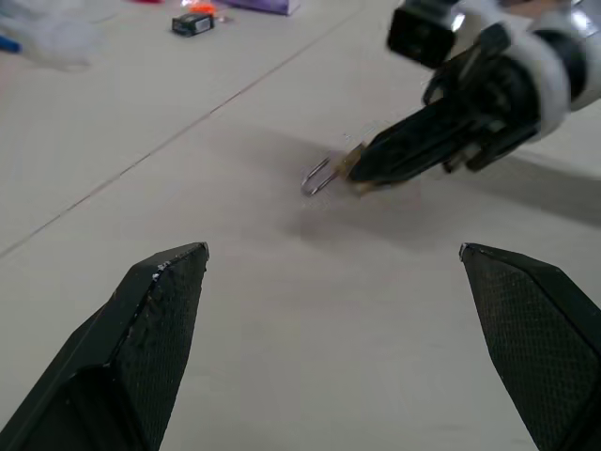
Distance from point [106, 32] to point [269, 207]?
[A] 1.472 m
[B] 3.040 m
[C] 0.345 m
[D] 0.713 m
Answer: C
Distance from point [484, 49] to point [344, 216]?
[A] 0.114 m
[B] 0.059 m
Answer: A
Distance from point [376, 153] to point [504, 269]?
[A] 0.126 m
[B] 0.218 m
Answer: A
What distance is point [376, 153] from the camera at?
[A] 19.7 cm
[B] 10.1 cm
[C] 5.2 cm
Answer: A
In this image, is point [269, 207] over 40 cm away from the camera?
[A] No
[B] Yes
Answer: A
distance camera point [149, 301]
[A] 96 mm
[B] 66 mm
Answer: B
